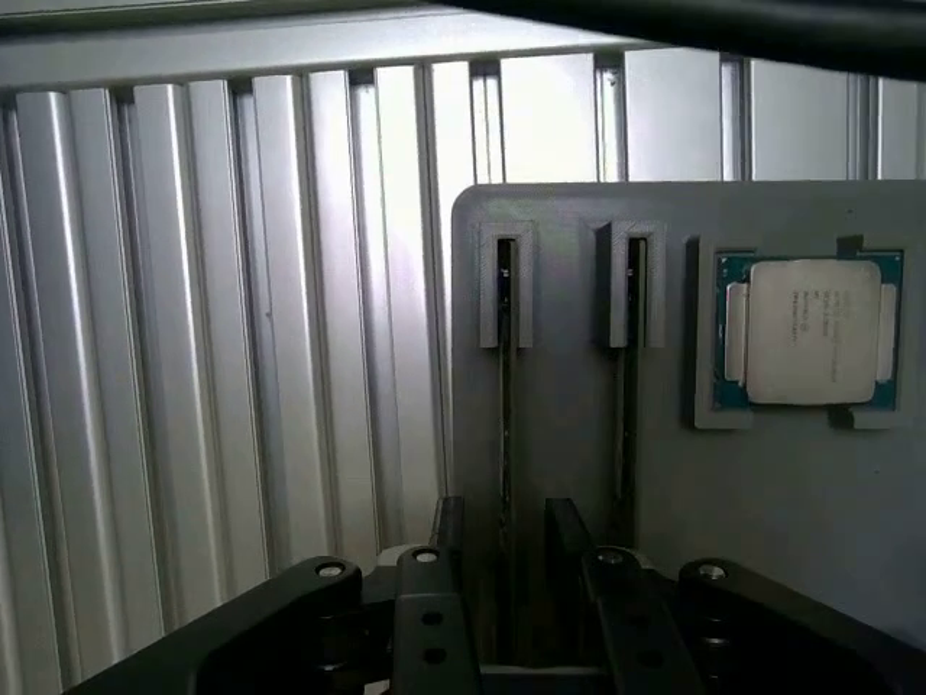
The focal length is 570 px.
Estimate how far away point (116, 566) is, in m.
0.203
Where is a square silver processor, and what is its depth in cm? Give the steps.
Position in the image: (815, 310)
Opposite edges: (814, 259), (814, 404)
Span in pixels = 404 - 259 = 145 px
True span ~ 4.2 cm
Distance = focal length * true span / span in pixels = 570 * 4.2 / 145 = 16.5 cm
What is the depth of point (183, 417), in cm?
19.8
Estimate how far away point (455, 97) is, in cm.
18.5
